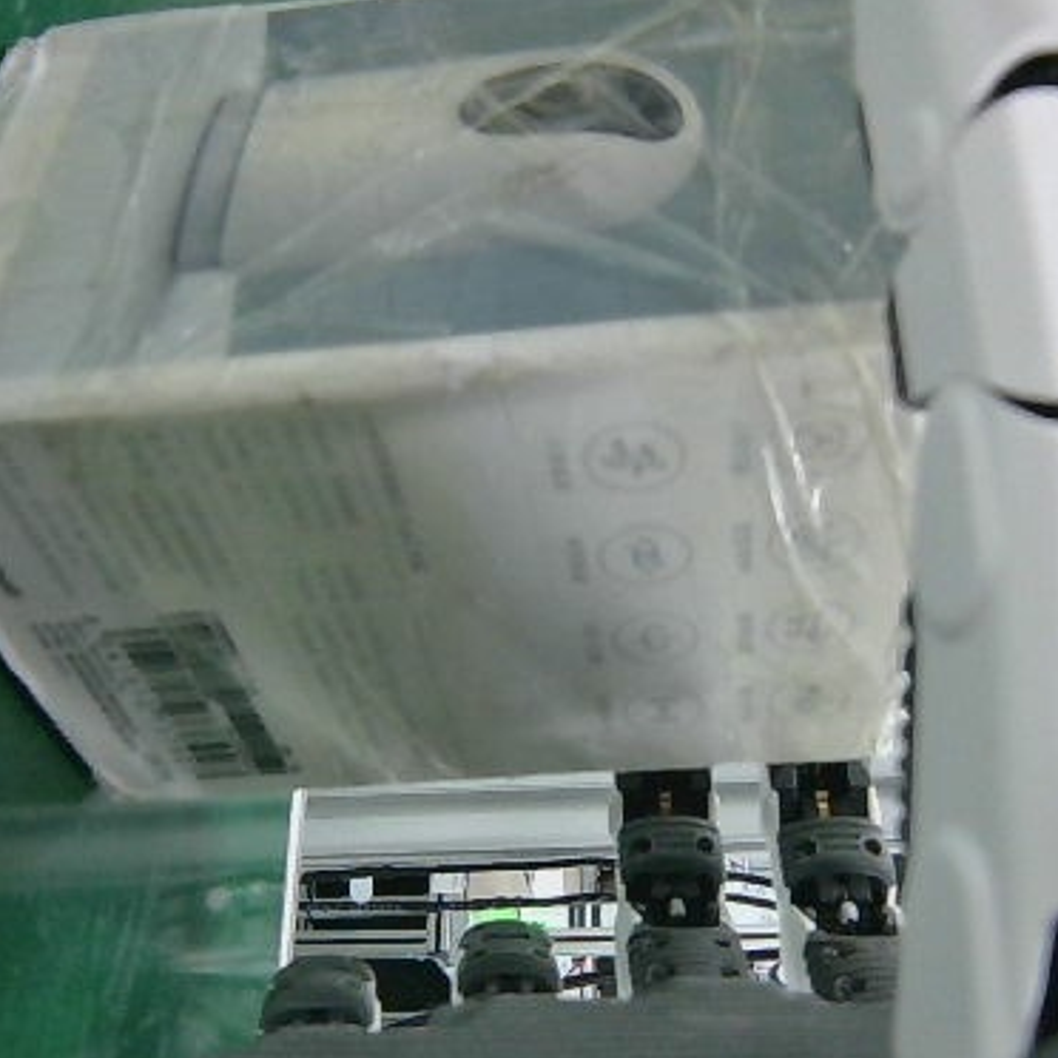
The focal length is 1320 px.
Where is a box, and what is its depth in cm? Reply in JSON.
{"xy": [376, 396], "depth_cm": 13.6}
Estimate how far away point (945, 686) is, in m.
0.075
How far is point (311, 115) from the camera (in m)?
0.165
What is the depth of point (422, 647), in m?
0.171
